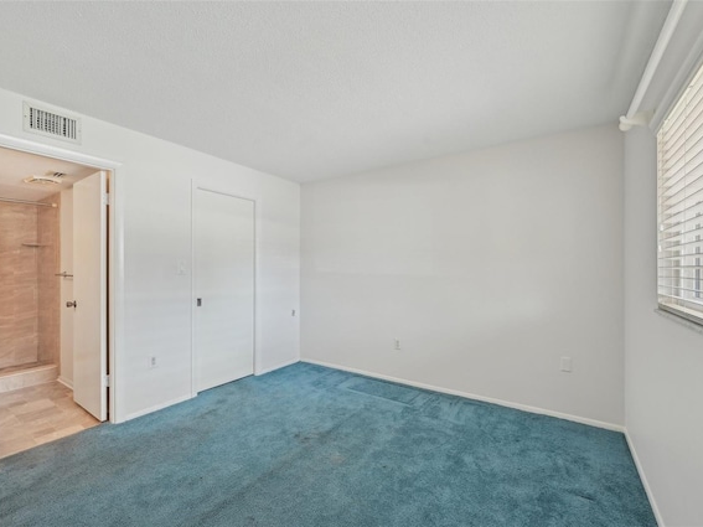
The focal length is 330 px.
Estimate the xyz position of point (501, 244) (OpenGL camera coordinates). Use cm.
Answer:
(138, 17, -307)

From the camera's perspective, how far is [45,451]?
2.30 metres

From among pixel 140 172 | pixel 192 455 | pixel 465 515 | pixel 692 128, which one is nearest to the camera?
pixel 692 128

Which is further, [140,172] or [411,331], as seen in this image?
[411,331]

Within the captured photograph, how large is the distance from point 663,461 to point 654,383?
395mm

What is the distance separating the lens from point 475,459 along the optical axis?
2.20 metres

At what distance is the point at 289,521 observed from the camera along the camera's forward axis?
168 centimetres

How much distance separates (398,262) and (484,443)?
6.21 ft

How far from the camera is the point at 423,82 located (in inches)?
80.6

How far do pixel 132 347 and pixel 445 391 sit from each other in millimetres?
2905

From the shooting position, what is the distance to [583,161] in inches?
107

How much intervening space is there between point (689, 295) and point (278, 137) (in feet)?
9.51

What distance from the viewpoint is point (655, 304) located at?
188 cm

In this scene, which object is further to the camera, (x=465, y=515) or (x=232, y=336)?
(x=232, y=336)

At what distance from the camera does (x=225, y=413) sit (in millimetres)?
2896

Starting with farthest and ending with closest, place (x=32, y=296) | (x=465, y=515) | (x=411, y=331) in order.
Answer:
(x=32, y=296) → (x=411, y=331) → (x=465, y=515)

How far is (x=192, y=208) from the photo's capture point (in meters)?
3.27

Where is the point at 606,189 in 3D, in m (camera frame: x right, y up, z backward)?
(2.01, 0.59, -2.63)

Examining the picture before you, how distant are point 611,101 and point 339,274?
118 inches

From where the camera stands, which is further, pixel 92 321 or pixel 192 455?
pixel 92 321

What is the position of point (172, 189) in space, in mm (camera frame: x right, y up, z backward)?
(-1664, 693, -3106)

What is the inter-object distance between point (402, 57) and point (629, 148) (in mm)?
1873

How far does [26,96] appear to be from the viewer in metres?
2.22
